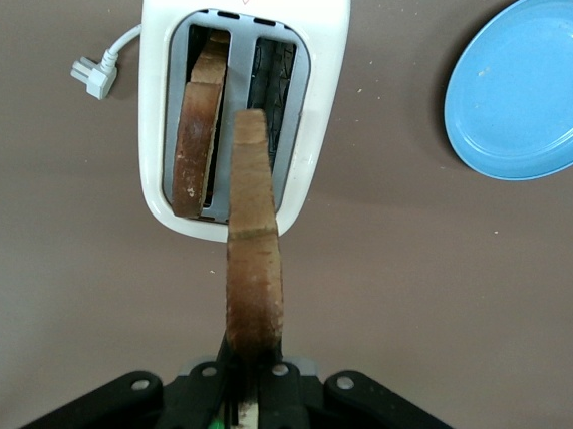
Find the true width of the held slice @ column 252, row 249. Don't use digits.
Answer: sixteen millimetres
How far off is the held slice @ column 252, row 249 from whoever took this picture? Don't use digits.
Answer: one hundred twenty-three millimetres
